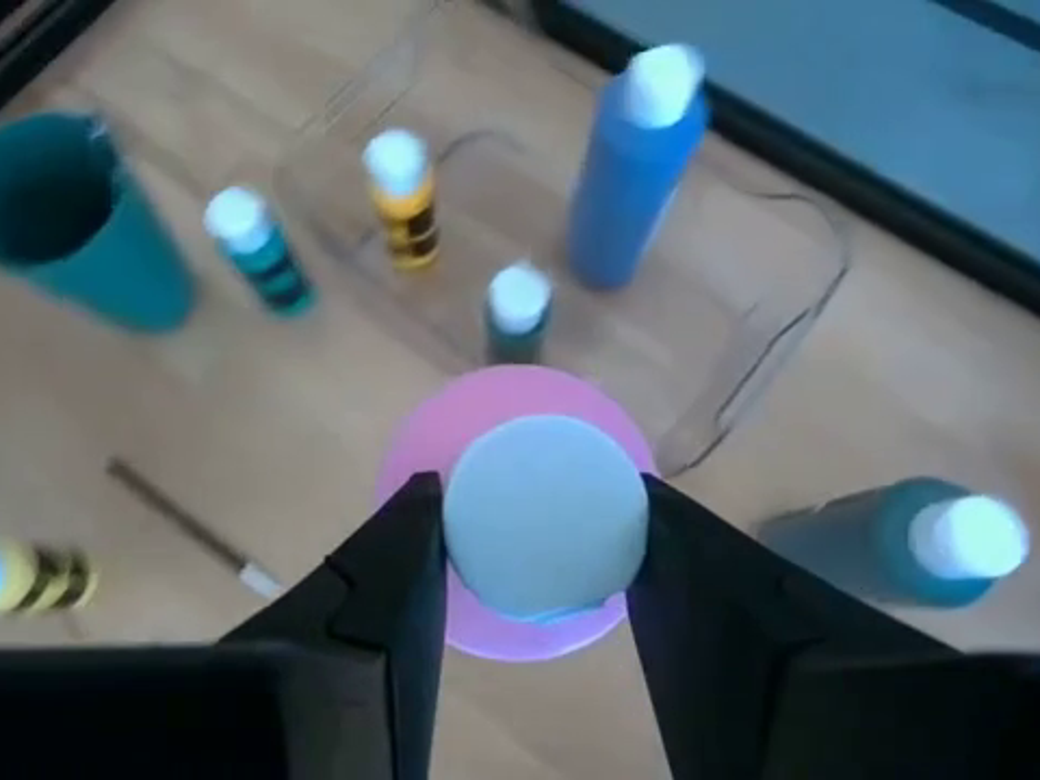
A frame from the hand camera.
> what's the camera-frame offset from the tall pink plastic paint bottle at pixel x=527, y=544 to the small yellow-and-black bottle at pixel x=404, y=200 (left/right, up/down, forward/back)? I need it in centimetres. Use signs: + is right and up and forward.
(-4.4, 11.7, 28.3)
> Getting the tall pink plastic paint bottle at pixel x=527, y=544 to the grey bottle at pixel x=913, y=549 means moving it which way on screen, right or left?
right
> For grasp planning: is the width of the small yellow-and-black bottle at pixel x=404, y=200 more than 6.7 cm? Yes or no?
No.
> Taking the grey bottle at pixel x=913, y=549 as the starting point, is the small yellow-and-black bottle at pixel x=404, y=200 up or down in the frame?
up
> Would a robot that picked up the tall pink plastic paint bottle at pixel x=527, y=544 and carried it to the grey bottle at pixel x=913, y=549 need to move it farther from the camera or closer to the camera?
farther
